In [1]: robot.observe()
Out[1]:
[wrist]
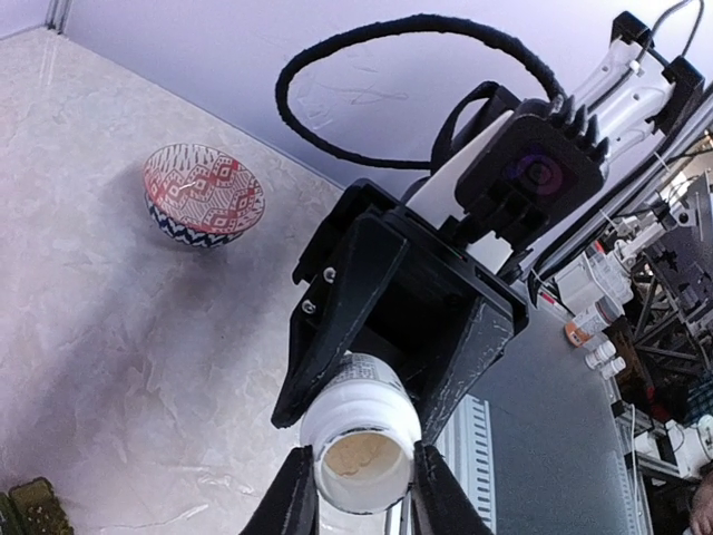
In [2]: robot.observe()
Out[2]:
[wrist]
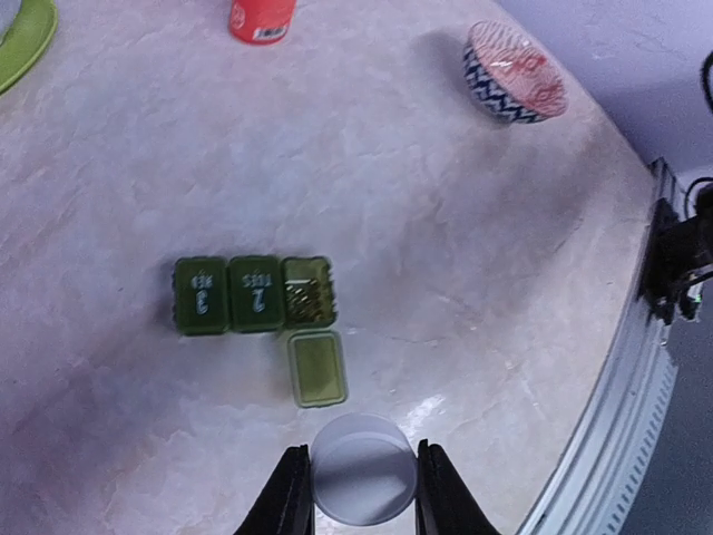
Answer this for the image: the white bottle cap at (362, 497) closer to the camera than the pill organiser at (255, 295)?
Yes
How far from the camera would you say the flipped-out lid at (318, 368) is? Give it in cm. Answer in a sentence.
The camera is 21 centimeters from the flipped-out lid at (318, 368).
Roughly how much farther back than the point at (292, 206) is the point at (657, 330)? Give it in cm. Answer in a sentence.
The point at (657, 330) is 10 centimeters farther back.
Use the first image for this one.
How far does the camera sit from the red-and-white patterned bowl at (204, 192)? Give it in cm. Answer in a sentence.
I'd say 38 centimeters.
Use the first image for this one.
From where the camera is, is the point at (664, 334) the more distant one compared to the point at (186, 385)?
Yes
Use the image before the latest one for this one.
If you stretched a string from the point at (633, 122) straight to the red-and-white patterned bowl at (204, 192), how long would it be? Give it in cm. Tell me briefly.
Close to 41 centimeters.
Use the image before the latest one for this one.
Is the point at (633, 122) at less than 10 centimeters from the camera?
No
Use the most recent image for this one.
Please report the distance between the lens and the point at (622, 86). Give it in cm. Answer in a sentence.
I'd say 48 centimeters.
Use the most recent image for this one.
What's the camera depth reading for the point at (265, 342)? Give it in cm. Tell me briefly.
22 centimeters or so.
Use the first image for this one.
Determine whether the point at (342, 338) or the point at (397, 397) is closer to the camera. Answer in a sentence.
The closer one is the point at (397, 397).
